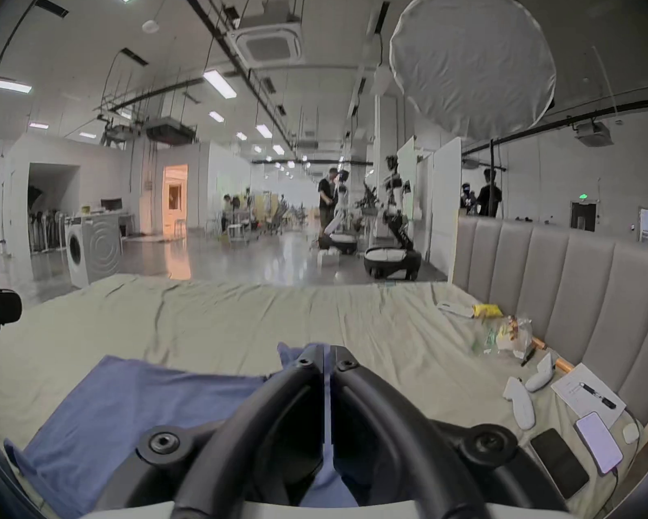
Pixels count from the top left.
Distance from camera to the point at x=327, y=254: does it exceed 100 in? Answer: Yes
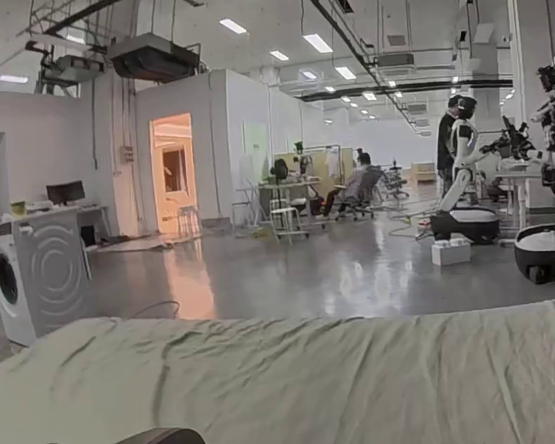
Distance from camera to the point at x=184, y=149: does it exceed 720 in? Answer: No
